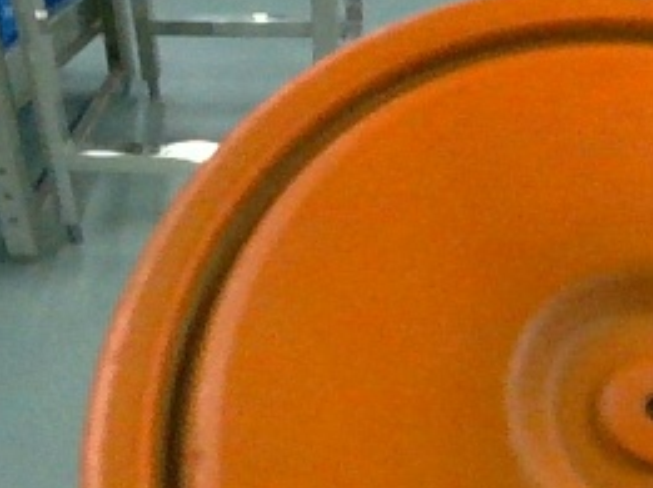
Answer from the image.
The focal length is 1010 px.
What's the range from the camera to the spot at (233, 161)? 9.0 cm
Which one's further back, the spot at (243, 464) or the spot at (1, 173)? the spot at (1, 173)
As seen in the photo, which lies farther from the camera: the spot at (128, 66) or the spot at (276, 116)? the spot at (128, 66)
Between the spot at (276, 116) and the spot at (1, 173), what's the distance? 169.1 cm
